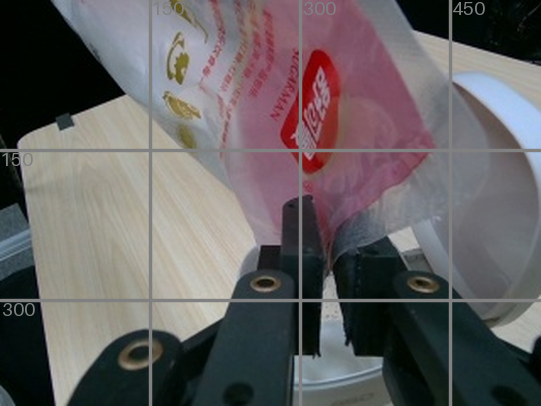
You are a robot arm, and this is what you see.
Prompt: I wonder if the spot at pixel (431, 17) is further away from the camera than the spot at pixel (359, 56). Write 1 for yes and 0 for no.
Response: 1

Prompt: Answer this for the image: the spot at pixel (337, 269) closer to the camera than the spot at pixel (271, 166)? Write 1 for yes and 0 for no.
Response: 1

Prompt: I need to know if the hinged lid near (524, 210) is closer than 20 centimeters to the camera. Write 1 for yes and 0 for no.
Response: 1

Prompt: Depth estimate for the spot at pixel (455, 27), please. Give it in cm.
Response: approximately 139 centimeters

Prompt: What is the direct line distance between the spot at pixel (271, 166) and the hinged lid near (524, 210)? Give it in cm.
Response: approximately 8 centimeters

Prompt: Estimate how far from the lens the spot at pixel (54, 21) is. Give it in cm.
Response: approximately 92 centimeters

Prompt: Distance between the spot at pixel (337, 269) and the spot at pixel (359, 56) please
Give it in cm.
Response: approximately 5 centimeters

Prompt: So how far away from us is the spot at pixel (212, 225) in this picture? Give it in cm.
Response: approximately 34 centimeters

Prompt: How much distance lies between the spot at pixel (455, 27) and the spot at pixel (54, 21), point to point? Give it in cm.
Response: approximately 136 centimeters

